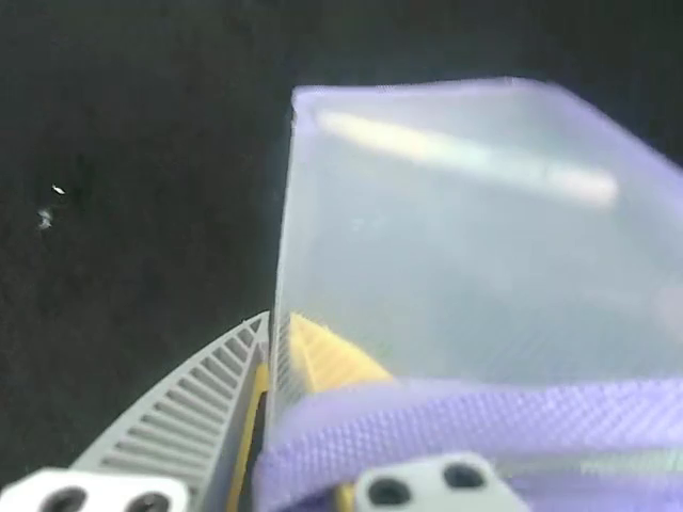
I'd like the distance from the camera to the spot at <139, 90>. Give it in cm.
Roughly 23.6 cm from the viewpoint.
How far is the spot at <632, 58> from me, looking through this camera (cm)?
Maybe 24.4 cm.
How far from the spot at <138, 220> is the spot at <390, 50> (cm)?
They're about 15.0 cm apart.
